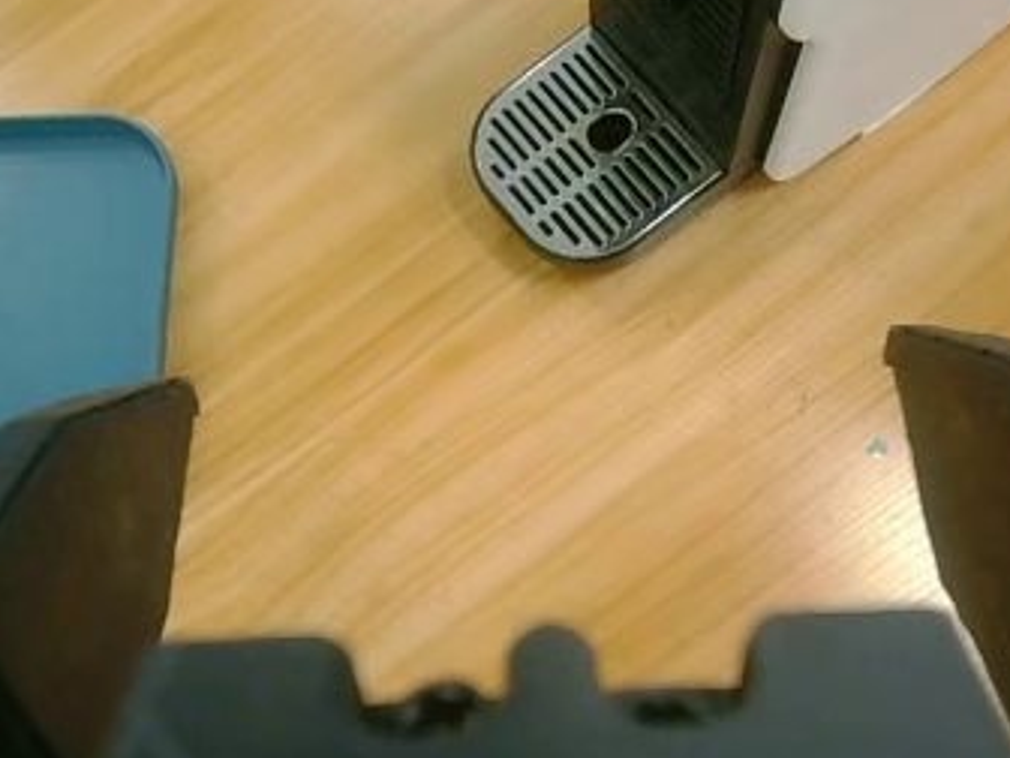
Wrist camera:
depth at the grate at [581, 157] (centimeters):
34.4
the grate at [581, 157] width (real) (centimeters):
8.3
